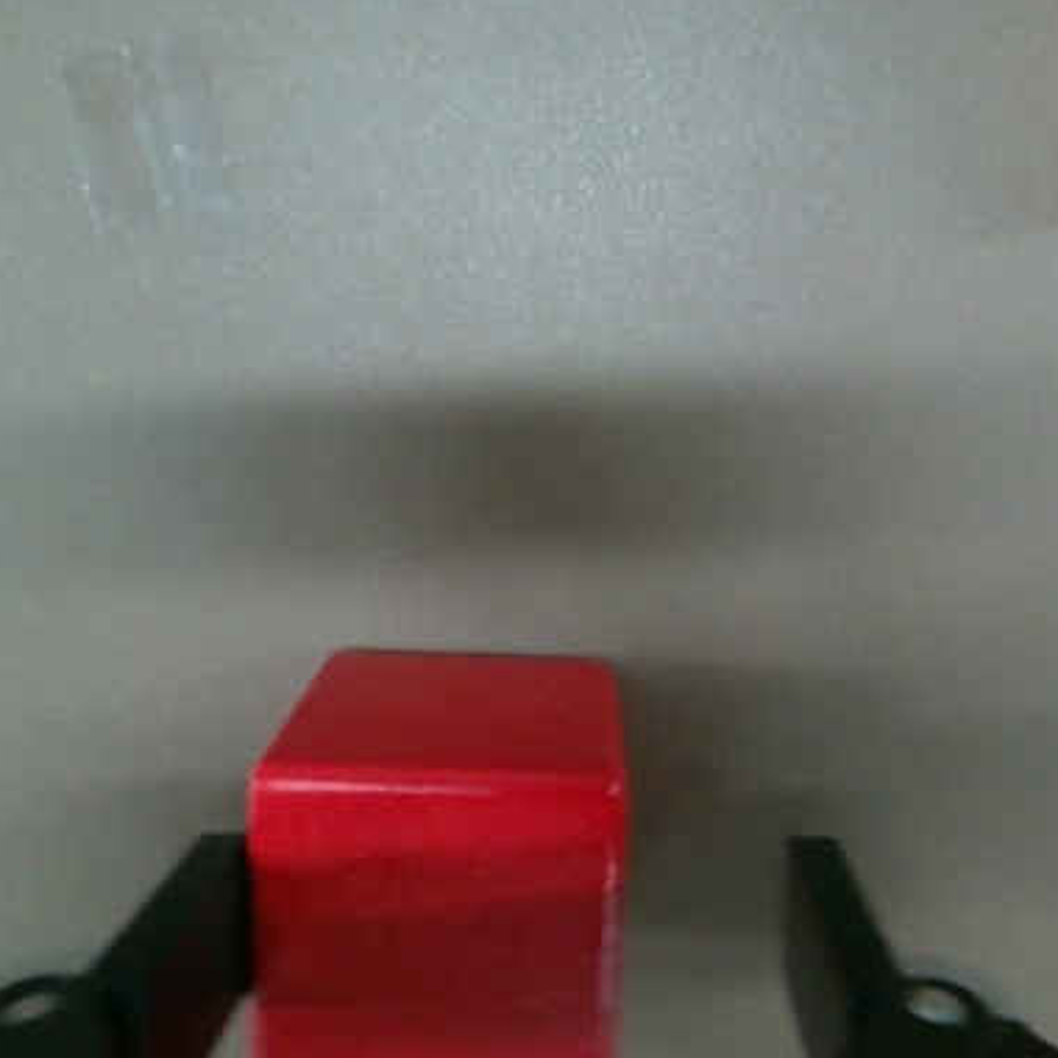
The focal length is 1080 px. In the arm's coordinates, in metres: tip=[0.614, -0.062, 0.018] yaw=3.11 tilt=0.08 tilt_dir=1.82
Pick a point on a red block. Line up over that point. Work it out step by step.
Red block: at (435, 920)
Spot straight below the gripper: (520, 876)
Error right in the picture ≈ -0.010 m
Error up in the picture ≈ 0.006 m (as if seen from straight overhead; perspective puts the point's pixel below the landing spot)
Picture right, in the arm's axes = (cos(yaw), sin(yaw)) = (cos(3.11), sin(3.11)) = (-1.000, 0.032)
Picture up, in the arm's axes = (-sin(yaw), cos(yaw)) = (-0.032, -1.000)
Move = error right * picture right + error up * picture up = -0.010 * (-1.000, 0.032) + 0.006 * (-0.032, -1.000) = (0.010, -0.006) m
Goal = tip + move = (0.614, -0.062) + (0.010, -0.006) = (0.624, -0.068) m
Length of the move = sqrt(0.010^2 + (-0.006)^2) = 0.012 m
Lined up already (within 0.02 m)? 0.012 < 0.02, so yes
